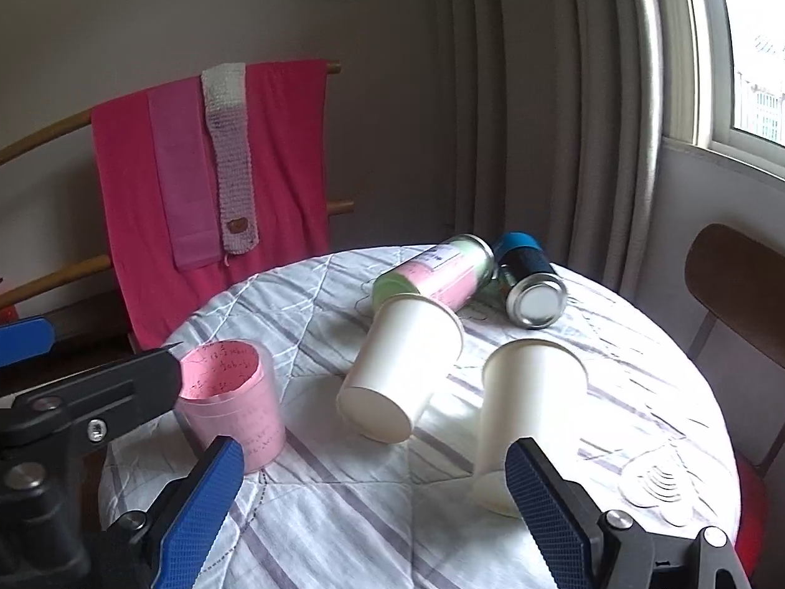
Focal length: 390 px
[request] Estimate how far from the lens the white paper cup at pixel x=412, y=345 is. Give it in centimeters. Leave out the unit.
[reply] 24.8
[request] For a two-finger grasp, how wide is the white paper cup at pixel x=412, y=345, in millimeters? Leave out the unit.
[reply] 56
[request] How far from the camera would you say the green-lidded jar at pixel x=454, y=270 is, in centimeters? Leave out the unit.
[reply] 35.2
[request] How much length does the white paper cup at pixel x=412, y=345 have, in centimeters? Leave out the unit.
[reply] 10.5
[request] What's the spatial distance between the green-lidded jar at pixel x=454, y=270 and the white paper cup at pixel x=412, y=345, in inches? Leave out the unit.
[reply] 5.3
